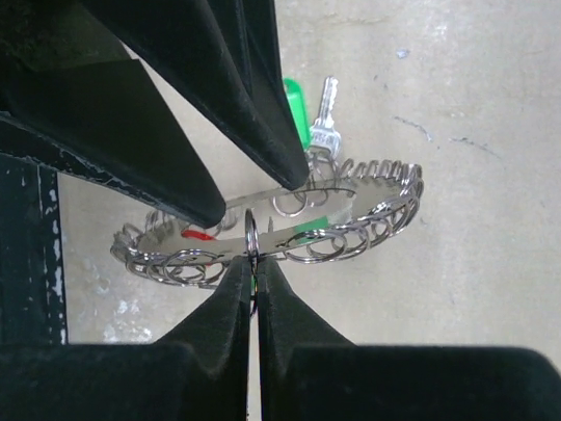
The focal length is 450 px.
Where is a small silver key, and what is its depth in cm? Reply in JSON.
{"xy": [326, 137], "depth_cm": 28.6}
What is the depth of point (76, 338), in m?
0.300
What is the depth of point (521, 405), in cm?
3.2
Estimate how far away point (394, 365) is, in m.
0.034
